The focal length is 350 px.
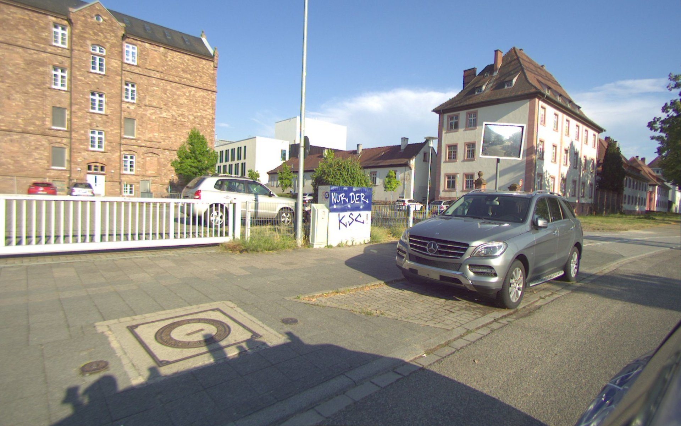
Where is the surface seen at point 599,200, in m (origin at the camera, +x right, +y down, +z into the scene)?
(36.38, -1.10, 48.68)

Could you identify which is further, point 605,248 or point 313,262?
point 605,248

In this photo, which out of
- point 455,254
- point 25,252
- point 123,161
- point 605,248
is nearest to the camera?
point 455,254

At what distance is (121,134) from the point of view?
125 ft

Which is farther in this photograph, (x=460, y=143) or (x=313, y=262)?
(x=460, y=143)

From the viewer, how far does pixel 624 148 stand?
5843cm

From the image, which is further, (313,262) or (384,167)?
(384,167)

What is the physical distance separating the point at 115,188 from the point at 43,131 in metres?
7.82

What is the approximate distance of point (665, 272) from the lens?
826 cm

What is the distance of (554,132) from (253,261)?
129 feet

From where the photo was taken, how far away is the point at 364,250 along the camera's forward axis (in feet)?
29.9

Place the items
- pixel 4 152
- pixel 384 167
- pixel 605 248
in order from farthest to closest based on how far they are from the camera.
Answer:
pixel 384 167 → pixel 4 152 → pixel 605 248

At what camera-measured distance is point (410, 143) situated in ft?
161

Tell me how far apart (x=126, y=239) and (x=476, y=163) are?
36493mm

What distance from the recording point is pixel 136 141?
3903 cm

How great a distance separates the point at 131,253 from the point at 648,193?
311 ft

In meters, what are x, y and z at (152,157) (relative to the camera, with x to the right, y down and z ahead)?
(-21.00, -5.69, 40.27)

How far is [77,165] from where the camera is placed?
35.4 m

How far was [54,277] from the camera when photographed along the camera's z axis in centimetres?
529

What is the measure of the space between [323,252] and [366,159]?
4501cm

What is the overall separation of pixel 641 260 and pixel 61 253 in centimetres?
1438

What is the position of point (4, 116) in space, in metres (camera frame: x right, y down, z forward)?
(-30.37, -8.13, 32.28)

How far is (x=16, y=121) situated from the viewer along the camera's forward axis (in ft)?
108
